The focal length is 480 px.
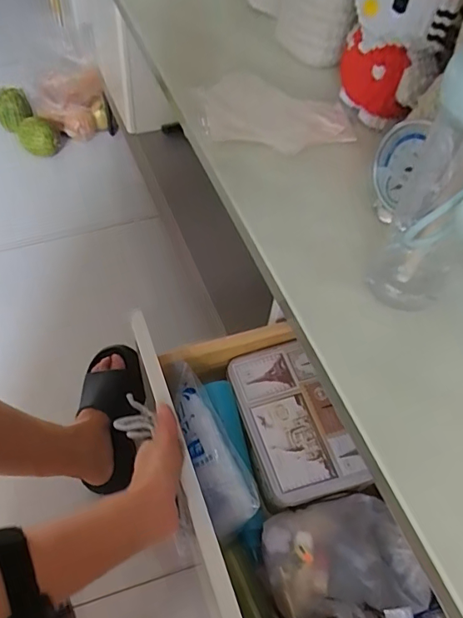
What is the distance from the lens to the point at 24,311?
112.7cm

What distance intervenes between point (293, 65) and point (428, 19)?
0.245m

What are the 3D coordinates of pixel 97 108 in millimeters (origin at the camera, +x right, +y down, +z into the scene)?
(-356, -491, 1333)

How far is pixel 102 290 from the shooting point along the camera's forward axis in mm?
1143

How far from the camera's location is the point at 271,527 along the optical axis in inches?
18.47

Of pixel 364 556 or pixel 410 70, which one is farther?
pixel 410 70

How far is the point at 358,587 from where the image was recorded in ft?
1.384

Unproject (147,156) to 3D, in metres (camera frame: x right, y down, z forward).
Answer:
(-0.191, -0.310, 1.112)

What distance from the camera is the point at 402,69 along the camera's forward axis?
617 millimetres

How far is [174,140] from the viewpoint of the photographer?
3.546 ft

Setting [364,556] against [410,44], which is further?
[410,44]

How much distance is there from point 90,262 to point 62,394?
330 mm

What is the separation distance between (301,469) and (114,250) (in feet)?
2.593

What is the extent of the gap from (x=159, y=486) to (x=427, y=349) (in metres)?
0.329

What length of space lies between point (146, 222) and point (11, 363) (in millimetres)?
473

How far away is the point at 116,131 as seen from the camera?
1.392 m

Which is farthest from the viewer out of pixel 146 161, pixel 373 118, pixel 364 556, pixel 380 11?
pixel 146 161

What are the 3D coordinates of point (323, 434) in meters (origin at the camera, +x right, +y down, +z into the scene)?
(0.100, 0.145, 0.522)

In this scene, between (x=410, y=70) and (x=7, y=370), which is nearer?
(x=410, y=70)

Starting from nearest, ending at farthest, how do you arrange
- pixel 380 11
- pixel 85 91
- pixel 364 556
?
1. pixel 364 556
2. pixel 380 11
3. pixel 85 91

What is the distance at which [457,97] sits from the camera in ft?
1.195

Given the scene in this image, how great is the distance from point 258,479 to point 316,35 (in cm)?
59.1

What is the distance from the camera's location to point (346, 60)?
2.180ft
